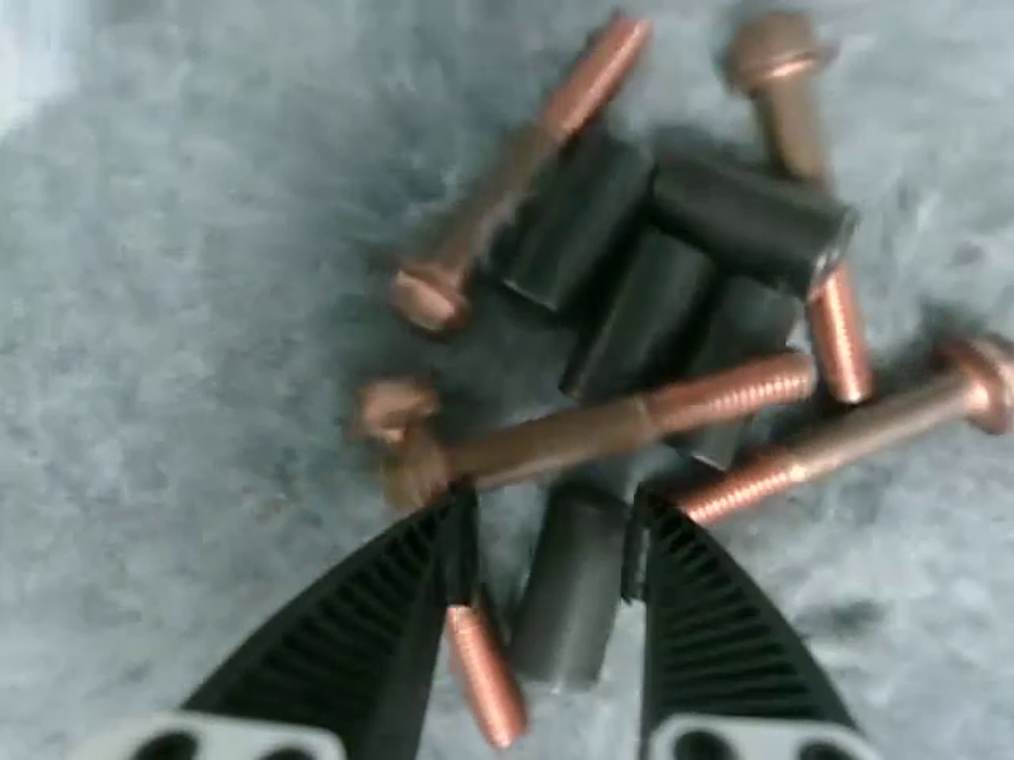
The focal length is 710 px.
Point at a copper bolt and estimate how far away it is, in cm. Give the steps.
Pixel: (572, 436)
Edges: (385, 476), (811, 363)
Size in the image = sqrt((811 - 385)^2 + (476 - 363)^2) = 441 px
Physical size ≈ 8.1 cm
Distance = focal length * physical size / size in the image = 710 * 8.1 / 441 = 13.0 cm
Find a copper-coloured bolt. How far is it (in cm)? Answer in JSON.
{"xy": [973, 391], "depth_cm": 13.5}
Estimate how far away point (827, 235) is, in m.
0.126
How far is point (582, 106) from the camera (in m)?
0.139
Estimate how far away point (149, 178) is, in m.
0.143
